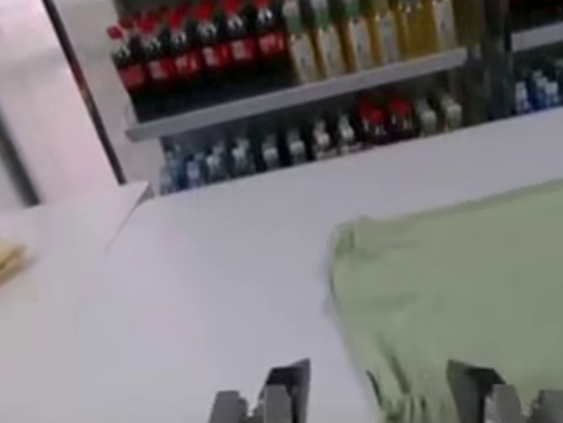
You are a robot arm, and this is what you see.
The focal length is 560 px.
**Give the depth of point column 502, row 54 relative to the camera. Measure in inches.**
Looks like 49.6 inches.

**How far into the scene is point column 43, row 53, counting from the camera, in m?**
Somewhere near 2.015 meters.

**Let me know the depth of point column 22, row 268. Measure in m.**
It's about 0.625 meters away.

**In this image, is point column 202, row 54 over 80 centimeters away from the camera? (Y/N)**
Y.

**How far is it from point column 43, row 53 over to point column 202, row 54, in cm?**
roughly 87.1 centimeters

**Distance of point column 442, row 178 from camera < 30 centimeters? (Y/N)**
N.

